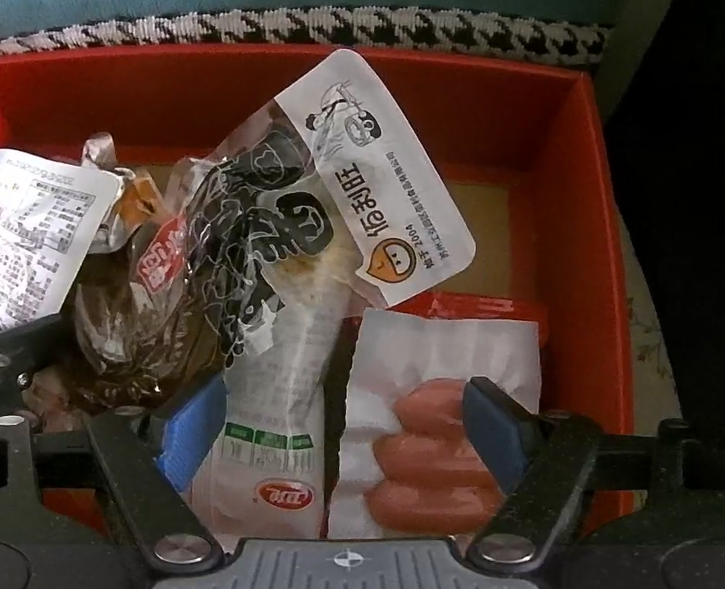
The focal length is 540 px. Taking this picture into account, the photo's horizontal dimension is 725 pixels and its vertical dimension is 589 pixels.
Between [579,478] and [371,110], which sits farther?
[371,110]

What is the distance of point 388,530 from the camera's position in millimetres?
178

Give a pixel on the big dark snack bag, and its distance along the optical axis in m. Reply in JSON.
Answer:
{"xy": [291, 220], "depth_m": 0.171}

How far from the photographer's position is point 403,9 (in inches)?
7.69

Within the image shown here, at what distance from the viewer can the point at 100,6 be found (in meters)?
0.179

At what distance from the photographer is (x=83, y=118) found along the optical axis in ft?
0.743

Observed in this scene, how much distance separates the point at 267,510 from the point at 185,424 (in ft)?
0.238

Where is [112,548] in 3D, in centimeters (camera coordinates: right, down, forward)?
(-2.9, 3.0, 5.5)

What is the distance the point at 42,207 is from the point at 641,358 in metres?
0.248

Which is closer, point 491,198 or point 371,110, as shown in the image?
point 371,110

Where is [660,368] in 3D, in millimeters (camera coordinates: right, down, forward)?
(128, 33, 210)

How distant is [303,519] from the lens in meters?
0.166

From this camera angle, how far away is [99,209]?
0.615 ft

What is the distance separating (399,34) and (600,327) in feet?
0.450

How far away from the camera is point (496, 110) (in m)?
0.208

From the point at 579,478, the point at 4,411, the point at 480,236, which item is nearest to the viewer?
the point at 579,478

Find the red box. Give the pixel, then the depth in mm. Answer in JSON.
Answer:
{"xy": [599, 235], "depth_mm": 166}

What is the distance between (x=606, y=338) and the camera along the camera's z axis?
0.156 m

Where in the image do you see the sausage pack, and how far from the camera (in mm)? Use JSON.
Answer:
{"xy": [427, 425], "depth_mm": 176}

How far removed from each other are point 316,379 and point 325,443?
0.086 ft
